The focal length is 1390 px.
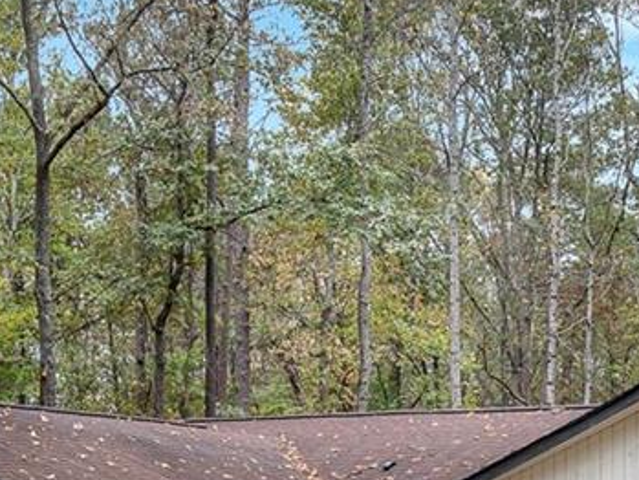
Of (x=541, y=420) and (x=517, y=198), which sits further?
(x=517, y=198)

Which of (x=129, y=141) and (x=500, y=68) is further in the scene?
(x=500, y=68)

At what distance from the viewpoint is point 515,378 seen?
34767mm

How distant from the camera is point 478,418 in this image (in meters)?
20.1

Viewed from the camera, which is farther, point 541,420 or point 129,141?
point 129,141

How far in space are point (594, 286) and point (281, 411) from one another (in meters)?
8.16

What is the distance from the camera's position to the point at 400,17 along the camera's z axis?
1203 inches

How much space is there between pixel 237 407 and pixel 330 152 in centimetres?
725

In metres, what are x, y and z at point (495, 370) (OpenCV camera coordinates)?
(4.69, 3.50, 36.92)

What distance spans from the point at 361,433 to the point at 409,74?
43.1 ft

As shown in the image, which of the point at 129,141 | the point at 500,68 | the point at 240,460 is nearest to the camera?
the point at 240,460

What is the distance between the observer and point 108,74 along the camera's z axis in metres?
27.1

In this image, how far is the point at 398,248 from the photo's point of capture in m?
27.0

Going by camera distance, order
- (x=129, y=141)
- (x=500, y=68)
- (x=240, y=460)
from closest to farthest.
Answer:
(x=240, y=460) < (x=129, y=141) < (x=500, y=68)

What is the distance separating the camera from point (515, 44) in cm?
3190

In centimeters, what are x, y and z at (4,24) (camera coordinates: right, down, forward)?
(-565, -389, 2667)

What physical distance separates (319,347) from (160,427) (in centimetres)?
1482

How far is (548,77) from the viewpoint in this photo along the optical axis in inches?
1255

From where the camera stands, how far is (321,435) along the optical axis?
2060 cm

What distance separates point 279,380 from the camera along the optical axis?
37161mm

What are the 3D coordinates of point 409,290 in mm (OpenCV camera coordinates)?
(2267, 1266, 35033)

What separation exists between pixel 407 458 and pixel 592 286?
46.6 feet

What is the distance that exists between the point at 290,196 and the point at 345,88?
4627 mm
